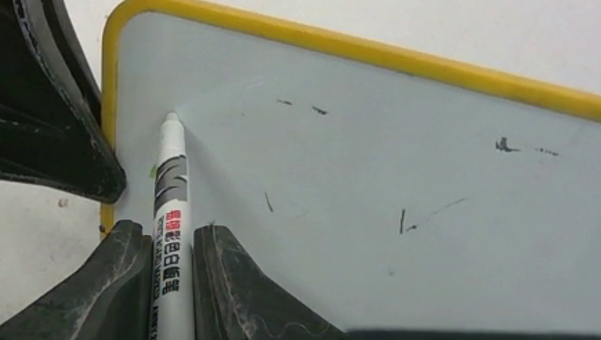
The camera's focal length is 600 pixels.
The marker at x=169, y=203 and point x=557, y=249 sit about 12.3 cm from each other.
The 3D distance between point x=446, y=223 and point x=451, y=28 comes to 30.5 cm.
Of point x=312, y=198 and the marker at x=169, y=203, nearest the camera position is the marker at x=169, y=203.
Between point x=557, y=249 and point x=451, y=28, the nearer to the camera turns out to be point x=557, y=249.
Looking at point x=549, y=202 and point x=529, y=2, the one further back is point x=529, y=2.
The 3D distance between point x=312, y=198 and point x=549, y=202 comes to 7.1 cm.
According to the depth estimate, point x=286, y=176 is 21.1 cm from the camera.
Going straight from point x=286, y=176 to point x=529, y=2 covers 36.1 cm.
